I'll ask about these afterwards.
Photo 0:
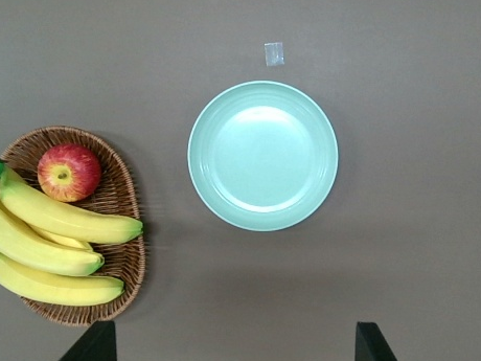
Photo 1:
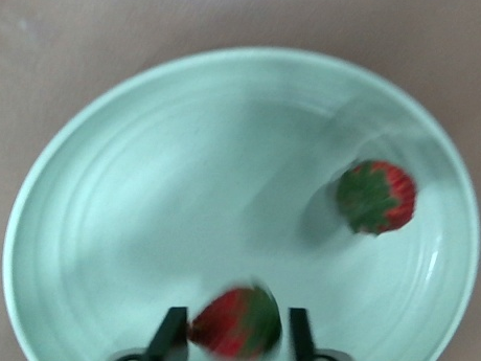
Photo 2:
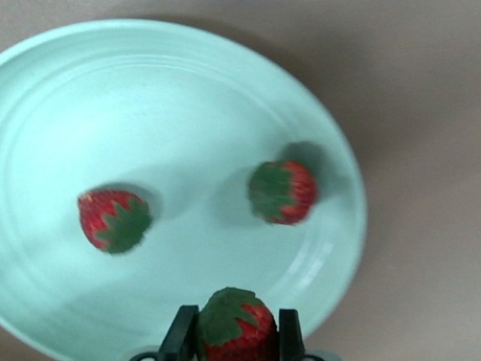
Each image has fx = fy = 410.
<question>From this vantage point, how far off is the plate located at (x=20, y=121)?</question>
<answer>19.0 cm.</answer>
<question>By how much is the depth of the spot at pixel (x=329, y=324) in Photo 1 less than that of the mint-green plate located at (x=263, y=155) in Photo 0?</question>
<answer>34.6 cm.</answer>
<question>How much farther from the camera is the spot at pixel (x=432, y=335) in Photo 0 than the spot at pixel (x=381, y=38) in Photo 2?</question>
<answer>37.4 cm.</answer>
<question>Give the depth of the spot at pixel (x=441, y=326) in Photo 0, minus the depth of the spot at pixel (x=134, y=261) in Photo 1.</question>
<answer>36.3 cm.</answer>
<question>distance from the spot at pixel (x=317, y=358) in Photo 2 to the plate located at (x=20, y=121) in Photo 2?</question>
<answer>16.3 cm.</answer>
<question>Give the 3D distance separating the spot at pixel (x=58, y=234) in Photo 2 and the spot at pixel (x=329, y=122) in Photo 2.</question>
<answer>15.2 cm.</answer>
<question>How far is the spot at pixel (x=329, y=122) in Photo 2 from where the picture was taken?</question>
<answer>17.4 cm.</answer>
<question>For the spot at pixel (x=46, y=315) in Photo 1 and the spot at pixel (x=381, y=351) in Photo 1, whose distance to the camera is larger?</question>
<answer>The spot at pixel (x=381, y=351) in Photo 1.</answer>
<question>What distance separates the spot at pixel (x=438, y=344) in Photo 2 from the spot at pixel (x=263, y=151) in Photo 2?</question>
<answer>18.7 cm.</answer>
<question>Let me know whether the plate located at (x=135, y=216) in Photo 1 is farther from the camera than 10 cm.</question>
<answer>Yep.</answer>
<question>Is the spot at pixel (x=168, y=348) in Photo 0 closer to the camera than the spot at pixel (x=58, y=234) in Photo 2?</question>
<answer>Nope.</answer>
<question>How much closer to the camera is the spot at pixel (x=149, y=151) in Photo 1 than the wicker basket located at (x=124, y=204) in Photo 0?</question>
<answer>40.1 cm.</answer>
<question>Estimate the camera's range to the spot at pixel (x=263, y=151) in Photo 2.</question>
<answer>19.9 cm.</answer>
